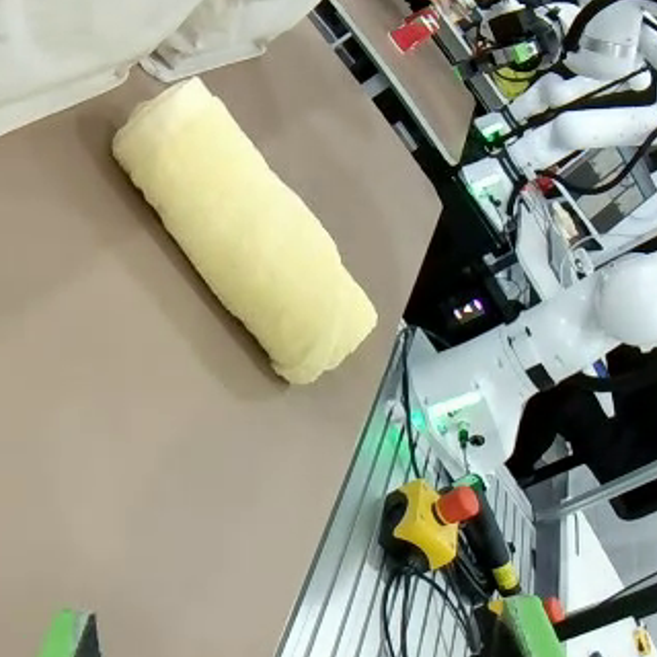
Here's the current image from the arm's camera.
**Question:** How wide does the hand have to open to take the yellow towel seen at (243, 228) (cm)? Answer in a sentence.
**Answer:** Width-wise, the yellow towel seen at (243, 228) comes in at 8.2cm.

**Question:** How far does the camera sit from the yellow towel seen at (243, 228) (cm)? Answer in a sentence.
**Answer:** From the lens, the yellow towel seen at (243, 228) is about 45.6cm away.

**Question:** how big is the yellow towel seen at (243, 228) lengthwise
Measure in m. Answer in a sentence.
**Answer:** At full length, the yellow towel seen at (243, 228) measures close to 0.211m.

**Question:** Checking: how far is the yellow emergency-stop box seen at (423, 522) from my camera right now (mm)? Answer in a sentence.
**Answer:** The yellow emergency-stop box seen at (423, 522) sits 804mm from the camera.

